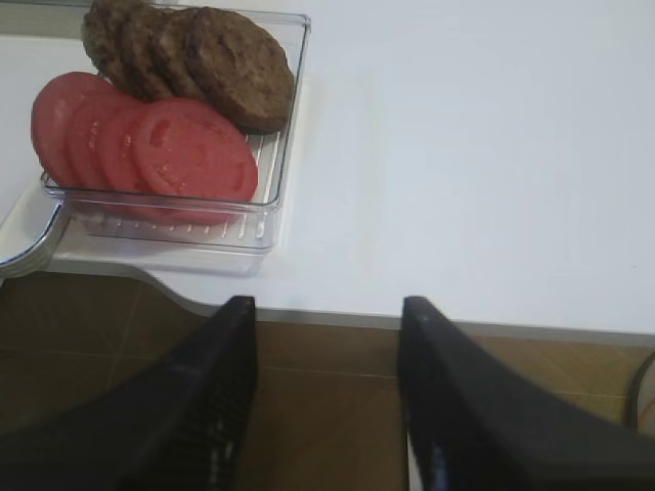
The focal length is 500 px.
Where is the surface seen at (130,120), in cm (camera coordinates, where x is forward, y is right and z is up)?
(30.8, -12.2, 6.8)

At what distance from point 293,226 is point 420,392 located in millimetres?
233

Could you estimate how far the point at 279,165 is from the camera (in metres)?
0.357

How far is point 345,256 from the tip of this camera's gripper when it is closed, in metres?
0.192

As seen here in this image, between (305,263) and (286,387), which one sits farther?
(286,387)

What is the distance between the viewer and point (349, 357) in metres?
1.098

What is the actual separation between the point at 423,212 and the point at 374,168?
5.0cm

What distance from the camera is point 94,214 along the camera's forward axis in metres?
0.300

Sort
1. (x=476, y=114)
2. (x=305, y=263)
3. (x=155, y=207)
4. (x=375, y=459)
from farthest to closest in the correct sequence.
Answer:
(x=375, y=459)
(x=476, y=114)
(x=305, y=263)
(x=155, y=207)

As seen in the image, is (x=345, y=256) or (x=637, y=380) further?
(x=637, y=380)

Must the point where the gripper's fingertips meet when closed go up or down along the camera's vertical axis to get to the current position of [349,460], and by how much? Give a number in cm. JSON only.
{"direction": "down", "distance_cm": 42.3}

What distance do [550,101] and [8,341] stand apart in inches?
44.73

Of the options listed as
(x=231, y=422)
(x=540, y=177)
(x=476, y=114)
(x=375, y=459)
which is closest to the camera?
(x=231, y=422)

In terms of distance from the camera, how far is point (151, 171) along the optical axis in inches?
11.59

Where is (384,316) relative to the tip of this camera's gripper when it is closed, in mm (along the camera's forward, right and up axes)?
(169, 32, -25)

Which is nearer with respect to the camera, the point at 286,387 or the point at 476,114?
the point at 476,114

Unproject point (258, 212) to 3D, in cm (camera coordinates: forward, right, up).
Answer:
(27.8, -4.0, 1.0)

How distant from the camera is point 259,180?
0.346 metres

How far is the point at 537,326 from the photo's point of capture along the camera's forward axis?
0.955 ft

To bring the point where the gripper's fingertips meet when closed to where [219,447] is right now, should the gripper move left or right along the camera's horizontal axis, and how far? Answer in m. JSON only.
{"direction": "left", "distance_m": 0.019}

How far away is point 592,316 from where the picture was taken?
0.972ft

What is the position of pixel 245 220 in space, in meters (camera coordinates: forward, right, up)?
(0.325, -0.055, 0.006)

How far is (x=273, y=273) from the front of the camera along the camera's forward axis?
1.000ft

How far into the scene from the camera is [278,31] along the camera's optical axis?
0.387m

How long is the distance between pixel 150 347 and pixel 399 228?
0.894 m

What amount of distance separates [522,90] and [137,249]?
1.055 ft

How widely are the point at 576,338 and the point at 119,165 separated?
28.5 centimetres
